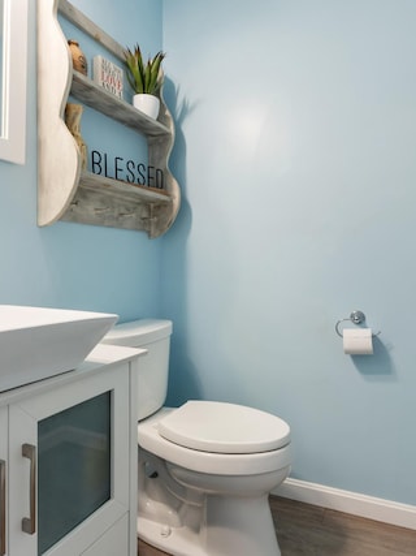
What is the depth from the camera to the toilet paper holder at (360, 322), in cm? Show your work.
Edges: (335, 332), (380, 331)
True size parallel to the image plane ≈ 18.5 cm
Size in pixels = √((380 - 335)² + (332 - 331)²) = 45 px
Focal length ≈ 410 px
Distance from the camera = focal length × true size / size in pixels = 410 × 18.5 / 45 = 168.6 cm
